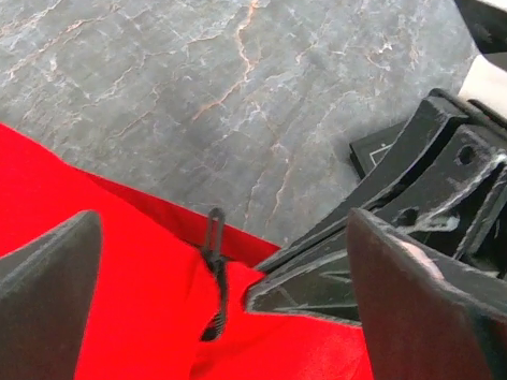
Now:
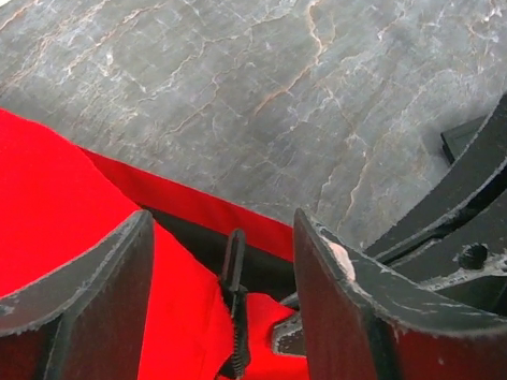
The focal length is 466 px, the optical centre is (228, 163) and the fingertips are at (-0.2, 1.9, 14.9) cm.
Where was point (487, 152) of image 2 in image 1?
[411, 143]
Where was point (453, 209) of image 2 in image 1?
[389, 185]
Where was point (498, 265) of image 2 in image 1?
[426, 221]
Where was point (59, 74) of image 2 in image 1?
[1, 77]
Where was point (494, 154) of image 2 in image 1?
[417, 143]
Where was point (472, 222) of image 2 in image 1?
[404, 193]
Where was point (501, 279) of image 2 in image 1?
[424, 234]
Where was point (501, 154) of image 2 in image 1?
[422, 143]
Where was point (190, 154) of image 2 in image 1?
[133, 157]
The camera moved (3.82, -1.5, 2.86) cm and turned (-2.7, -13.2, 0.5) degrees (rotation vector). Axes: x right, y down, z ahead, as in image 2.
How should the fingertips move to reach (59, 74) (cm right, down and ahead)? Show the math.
Match in image 1: (1, 77)
Lens distortion: small
Corrected for the turn = (1, 77) rotated by (2.7, 13.2, -0.5) degrees = (120, 63)
Disparity in x = 120 - 59 = 61 px
Pixels from centre = 120 - 228 = -108 px
Depth = (focal length · move right - pixels from centre · move ahead) / disparity = (466 · 3.82 - (-108) · 2.86) / 61 = (1780.12 - (-308.88)) / 61 = 2089 / 61 = 34.2 cm
Right of the camera = (x - centre x) · depth / focal length = (59 - 228) · 34.2 / 466 = -12.4 cm
Down from the camera = (y - centre y) · depth / focal length = (74 - 163) · 34.2 / 466 = -6.5 cm
Offset = (right, down, depth) - fingertips = (-12.4, -6.5, 34.2) - (-0.2, 1.9, 14.9) = (-12.2, -8.4, 19.3) cm
Would the fingertips close on that exact spot? no
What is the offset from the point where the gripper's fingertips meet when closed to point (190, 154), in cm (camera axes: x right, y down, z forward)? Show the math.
Match in image 1: (133, 157)
Lens distortion: small
Corrected for the turn = (133, 157) rotated by (2.7, 13.2, -0.5) degrees = (241, 136)
Disparity in x = 241 - 190 = 51 px
Pixels from centre = 241 - 228 = 13 px
Depth = (focal length · move right - pixels from centre · move ahead) / disparity = (466 · 3.82 - 13 · 2.86) / 51 = (1780.12 - 37.18) / 51 = 1742.94 / 51 = 34.2 cm
Right of the camera = (x - centre x) · depth / focal length = (190 - 228) · 34.2 / 466 = -2.8 cm
Down from the camera = (y - centre y) · depth / focal length = (154 - 163) · 34.2 / 466 = -0.7 cm
Offset = (right, down, depth) - fingertips = (-2.8, -0.7, 34.2) - (-0.2, 1.9, 14.9) = (-2.6, -2.6, 19.3) cm
Would the fingertips close on that exact spot? no
